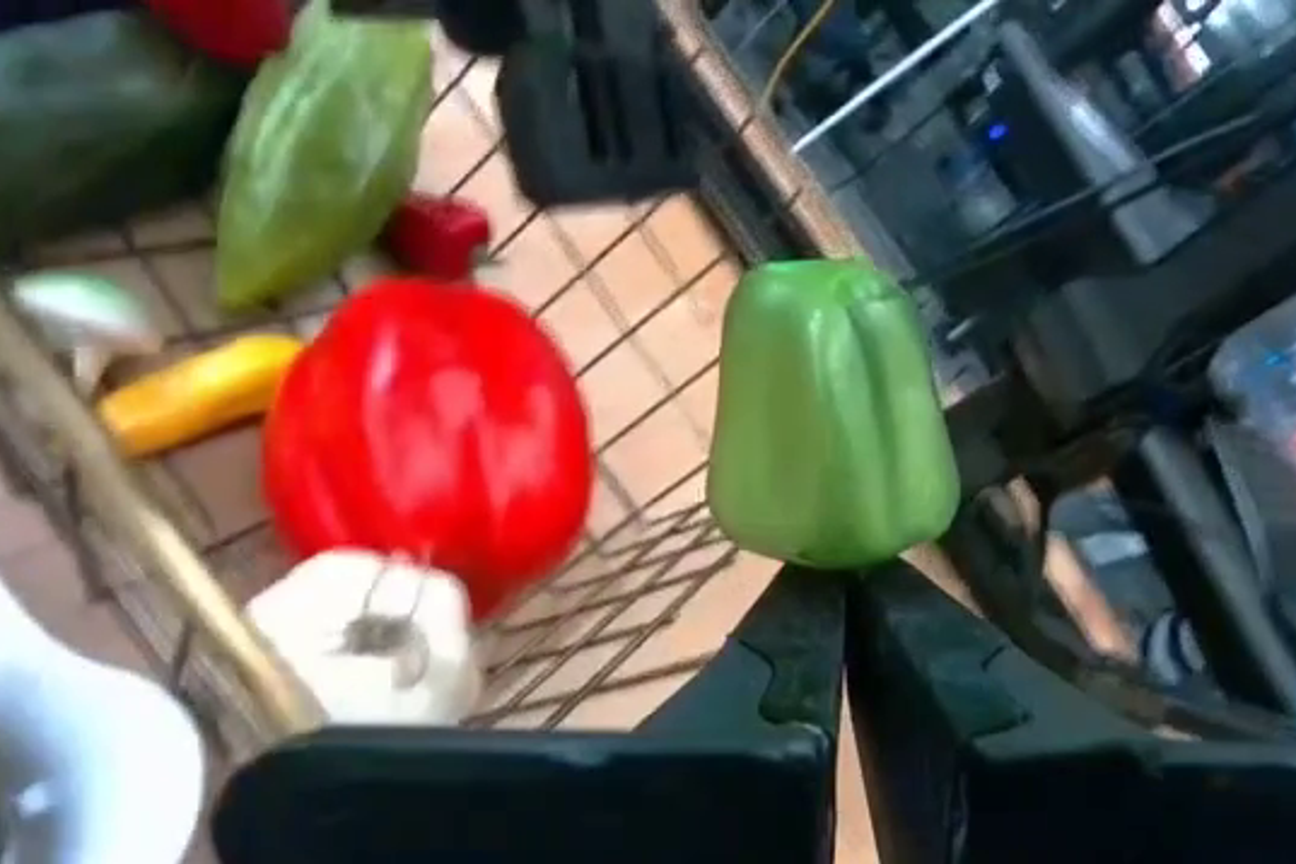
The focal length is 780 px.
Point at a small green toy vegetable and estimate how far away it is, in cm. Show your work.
Pixel: (831, 479)
Opposite edges: (832, 261), (832, 568)
Size in the image = 568 - 261 = 307 px
True size ≈ 3.7 cm
Depth = focal length * true size / size in the image = 780 * 3.7 / 307 = 9.4 cm
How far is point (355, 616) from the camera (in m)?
0.146
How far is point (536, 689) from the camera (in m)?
0.240
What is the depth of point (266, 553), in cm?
20.5
